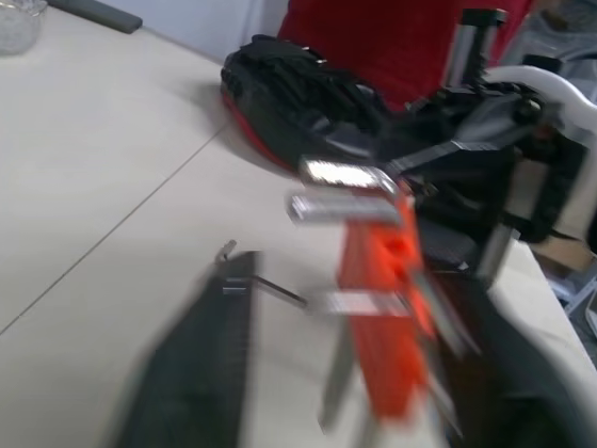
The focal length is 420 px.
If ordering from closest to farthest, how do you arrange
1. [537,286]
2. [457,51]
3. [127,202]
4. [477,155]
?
[477,155]
[457,51]
[127,202]
[537,286]

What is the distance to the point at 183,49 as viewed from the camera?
649 millimetres

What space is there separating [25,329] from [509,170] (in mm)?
215

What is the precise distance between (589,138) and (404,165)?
0.251 feet

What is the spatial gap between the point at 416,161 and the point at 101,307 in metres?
0.181

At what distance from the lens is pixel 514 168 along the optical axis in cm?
14.2

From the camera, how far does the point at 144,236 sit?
273 mm

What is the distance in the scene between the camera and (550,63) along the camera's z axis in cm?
18.1

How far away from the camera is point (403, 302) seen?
79 millimetres

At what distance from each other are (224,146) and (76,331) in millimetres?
260

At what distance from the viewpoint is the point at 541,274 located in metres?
0.460

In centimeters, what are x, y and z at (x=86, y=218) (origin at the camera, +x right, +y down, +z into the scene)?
(-13.6, -0.4, 26.7)

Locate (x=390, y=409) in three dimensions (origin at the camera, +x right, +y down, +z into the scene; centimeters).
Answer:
(1.7, 3.4, 7.8)

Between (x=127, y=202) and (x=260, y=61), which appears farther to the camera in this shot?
(x=260, y=61)

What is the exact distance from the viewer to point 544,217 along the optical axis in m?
0.141

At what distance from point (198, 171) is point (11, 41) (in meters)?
0.240

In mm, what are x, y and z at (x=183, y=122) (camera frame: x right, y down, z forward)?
(-118, -105, 434)

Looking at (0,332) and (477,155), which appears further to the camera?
(0,332)

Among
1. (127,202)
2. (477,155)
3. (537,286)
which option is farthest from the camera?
(537,286)

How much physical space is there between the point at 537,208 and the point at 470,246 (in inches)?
0.99

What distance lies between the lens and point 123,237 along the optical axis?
0.869 ft

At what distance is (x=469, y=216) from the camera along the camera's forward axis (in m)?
0.153

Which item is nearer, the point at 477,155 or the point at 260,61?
the point at 477,155
